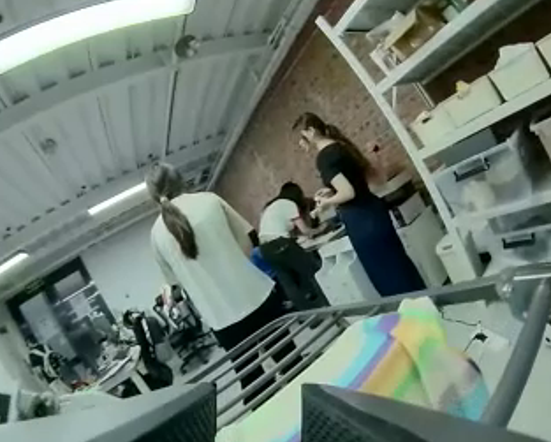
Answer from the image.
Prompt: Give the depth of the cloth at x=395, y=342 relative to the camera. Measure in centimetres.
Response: About 25.7 centimetres.

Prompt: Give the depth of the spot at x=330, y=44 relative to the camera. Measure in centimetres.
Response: About 212.8 centimetres.

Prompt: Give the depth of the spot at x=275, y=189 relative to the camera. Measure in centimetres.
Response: About 374.8 centimetres.

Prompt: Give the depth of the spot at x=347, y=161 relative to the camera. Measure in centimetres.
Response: About 151.8 centimetres.

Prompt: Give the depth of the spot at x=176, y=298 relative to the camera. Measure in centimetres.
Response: About 344.6 centimetres.

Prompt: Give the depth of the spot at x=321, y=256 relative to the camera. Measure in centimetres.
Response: About 237.8 centimetres.

